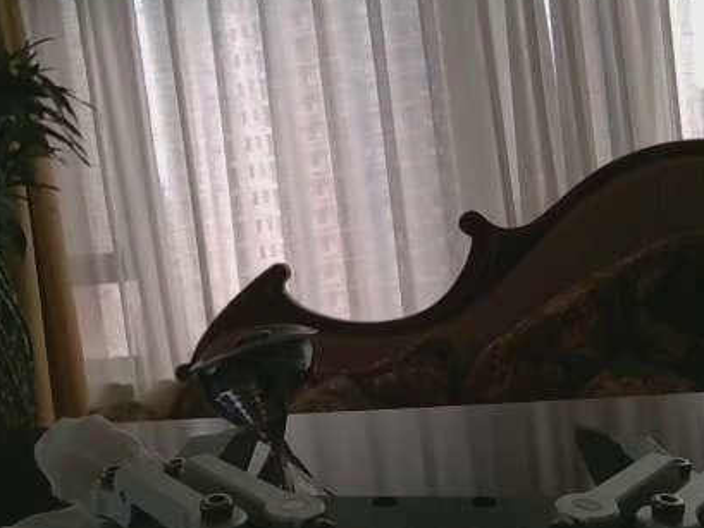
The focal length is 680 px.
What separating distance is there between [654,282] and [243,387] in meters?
1.26

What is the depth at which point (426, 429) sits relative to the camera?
1.577ft

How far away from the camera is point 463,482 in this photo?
0.37m

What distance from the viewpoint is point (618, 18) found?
2151 millimetres

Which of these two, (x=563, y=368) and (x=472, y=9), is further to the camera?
(x=472, y=9)

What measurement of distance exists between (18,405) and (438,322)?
1307mm

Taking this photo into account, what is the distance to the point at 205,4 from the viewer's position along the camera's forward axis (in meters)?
2.52

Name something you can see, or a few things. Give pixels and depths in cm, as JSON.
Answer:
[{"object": "white wad", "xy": [76, 460], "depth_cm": 33.2}, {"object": "can", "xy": [262, 375], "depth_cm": 26.7}]

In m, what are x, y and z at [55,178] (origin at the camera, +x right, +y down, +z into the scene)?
(-1.166, -0.339, 2.723)

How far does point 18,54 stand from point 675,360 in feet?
6.58

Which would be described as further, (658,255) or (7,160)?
(7,160)

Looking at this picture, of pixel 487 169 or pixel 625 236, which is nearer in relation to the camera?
pixel 625 236

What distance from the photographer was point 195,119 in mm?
2561

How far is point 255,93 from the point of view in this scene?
2.49m

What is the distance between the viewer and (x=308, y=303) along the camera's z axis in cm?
246.3

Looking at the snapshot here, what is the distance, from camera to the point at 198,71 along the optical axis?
254.6 cm

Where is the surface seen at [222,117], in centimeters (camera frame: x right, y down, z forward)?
(-47.3, -53.9, 252.9)

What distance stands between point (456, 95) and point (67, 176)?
1576 millimetres
